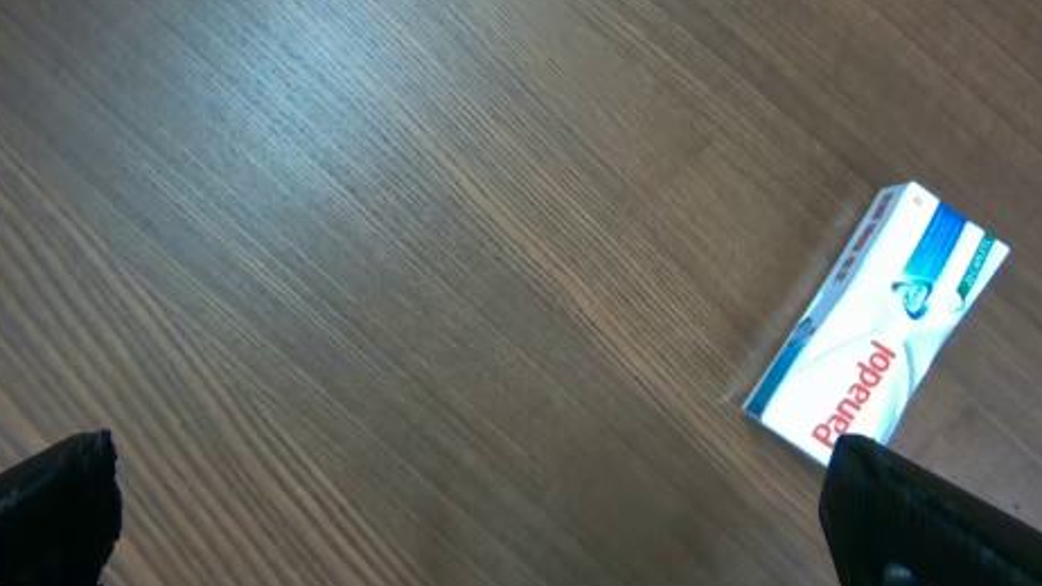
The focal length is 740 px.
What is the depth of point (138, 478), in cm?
30.2
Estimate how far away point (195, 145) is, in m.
0.317
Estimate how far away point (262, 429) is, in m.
0.306
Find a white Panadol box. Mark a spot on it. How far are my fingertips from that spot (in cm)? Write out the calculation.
Where the fingertips would meet: pixel (466, 471), depth ≈ 9.5 cm
White Panadol box: pixel (921, 258), depth ≈ 30.0 cm
Ahead = object depth - fingertip depth = 30.0 - 9.5 = 20.5 cm
Right of the fingertips ≈ 18.5 cm
Down from the fingertips ≈ -1.5 cm
Distance = √(ahead² + right² + down²) = √(20.5² + 18.5² + (-1.5)²) = 27.7 cm
